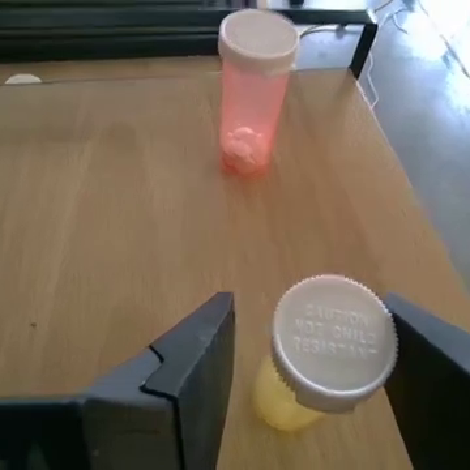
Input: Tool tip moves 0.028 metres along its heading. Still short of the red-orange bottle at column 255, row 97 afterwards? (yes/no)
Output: Yes
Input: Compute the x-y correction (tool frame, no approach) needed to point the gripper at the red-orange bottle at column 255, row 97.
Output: Left by 0.016 metres, up by 0.049 metres
